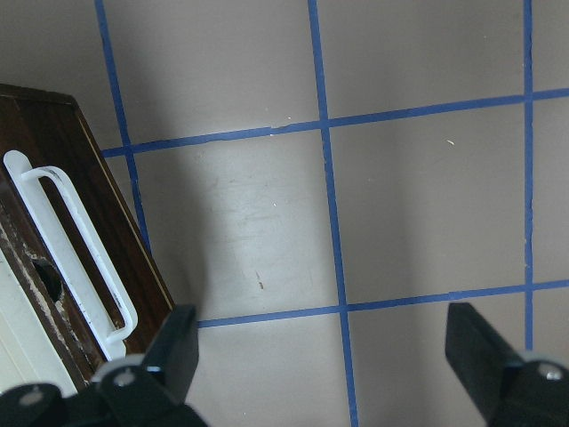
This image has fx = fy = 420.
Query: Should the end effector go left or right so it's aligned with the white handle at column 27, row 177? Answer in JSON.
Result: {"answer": "left"}
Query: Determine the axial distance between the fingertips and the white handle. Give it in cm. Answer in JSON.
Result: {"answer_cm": 19.0}
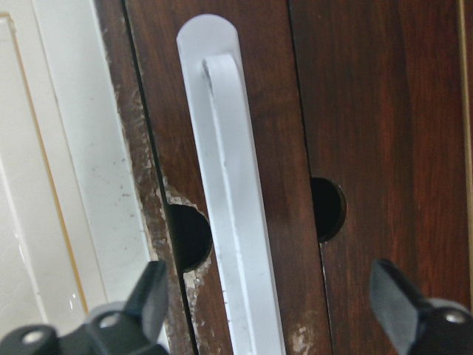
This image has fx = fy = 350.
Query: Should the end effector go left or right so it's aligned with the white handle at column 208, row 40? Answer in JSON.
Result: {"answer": "left"}
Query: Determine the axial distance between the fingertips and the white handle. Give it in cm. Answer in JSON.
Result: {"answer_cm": 2.9}
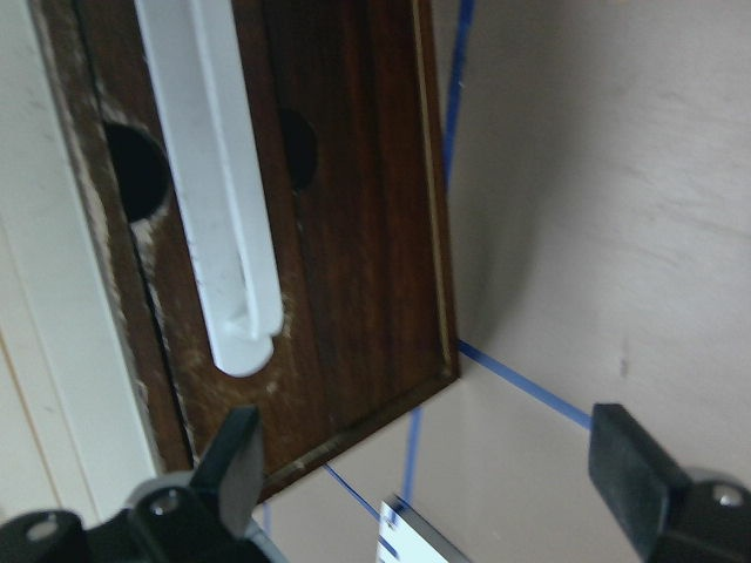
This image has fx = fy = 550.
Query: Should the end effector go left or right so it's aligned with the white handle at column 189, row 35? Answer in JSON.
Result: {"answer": "left"}
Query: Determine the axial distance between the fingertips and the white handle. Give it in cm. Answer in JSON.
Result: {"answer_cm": 8.4}
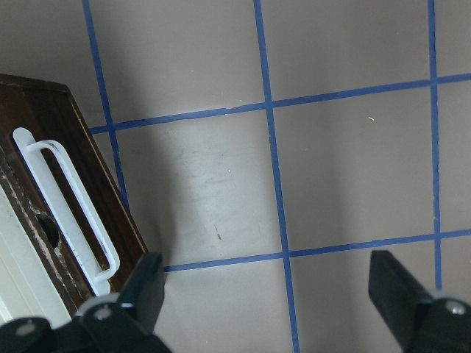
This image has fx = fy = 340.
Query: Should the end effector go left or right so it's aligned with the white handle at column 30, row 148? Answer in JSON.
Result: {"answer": "left"}
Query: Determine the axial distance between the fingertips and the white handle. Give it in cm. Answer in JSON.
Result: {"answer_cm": 20.2}
